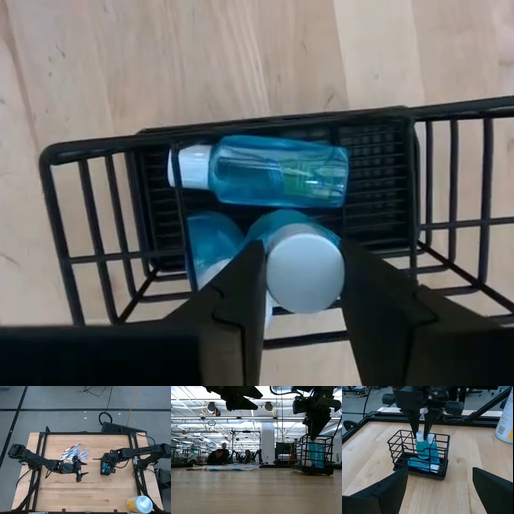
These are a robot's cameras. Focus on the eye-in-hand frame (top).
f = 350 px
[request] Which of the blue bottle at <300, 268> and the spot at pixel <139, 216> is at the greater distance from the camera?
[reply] The spot at pixel <139, 216> lies farther out.
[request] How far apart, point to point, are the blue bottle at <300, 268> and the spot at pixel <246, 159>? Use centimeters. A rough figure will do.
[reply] approx 9 centimeters
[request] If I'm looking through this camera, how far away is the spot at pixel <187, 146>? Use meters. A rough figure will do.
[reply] About 0.18 meters.
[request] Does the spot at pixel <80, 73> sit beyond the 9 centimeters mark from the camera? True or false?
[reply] True
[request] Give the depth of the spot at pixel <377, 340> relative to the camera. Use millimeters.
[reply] About 72 millimeters.
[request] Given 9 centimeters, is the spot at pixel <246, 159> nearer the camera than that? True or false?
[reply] False
